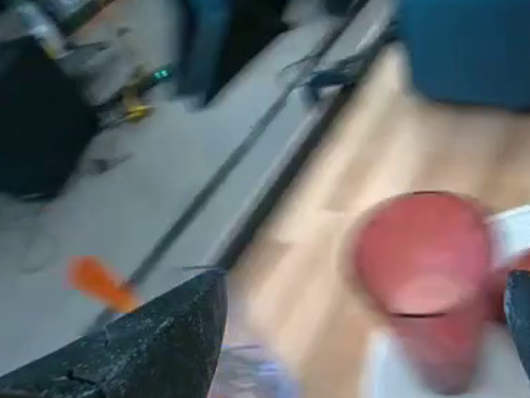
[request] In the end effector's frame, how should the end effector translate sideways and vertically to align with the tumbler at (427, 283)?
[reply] Right by 59 millimeters and down by 103 millimeters.
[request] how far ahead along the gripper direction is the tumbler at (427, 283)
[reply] ~188 millimeters.
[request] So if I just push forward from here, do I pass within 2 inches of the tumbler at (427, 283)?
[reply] No.
